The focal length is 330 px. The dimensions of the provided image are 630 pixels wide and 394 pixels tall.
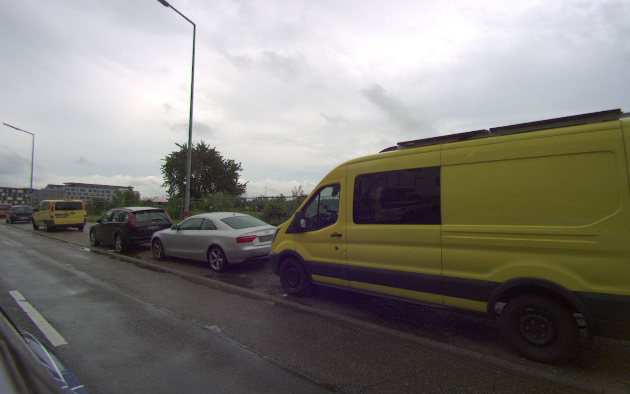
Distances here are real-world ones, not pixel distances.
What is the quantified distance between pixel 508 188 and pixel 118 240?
38.8ft

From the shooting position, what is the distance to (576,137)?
3238 mm

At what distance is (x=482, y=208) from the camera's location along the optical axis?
3762 mm

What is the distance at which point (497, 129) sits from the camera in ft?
12.6

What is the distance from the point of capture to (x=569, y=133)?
328 cm

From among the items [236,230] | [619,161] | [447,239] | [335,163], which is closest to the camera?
[619,161]

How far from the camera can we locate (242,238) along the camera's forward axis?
775 cm

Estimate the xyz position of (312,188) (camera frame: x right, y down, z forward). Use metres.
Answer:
(0.04, -0.11, 5.65)

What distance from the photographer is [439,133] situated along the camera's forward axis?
4.22m

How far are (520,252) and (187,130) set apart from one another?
11.4 metres

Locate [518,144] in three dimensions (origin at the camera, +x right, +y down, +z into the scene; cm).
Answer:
(227, -54, 355)

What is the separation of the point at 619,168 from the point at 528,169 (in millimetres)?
710

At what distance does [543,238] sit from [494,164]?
35.5 inches

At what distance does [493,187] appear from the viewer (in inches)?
145

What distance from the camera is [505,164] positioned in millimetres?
3619

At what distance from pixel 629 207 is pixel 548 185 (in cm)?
63

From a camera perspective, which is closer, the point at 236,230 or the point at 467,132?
the point at 467,132

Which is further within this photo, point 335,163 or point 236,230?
point 236,230

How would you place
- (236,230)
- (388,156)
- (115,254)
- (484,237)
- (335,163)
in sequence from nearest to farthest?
(484,237)
(388,156)
(335,163)
(236,230)
(115,254)

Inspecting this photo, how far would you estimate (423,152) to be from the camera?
4.25 meters

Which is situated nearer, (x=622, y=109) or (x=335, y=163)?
(x=622, y=109)

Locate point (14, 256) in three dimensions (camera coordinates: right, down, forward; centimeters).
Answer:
(-881, 174, 976)

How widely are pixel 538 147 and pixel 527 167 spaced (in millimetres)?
215
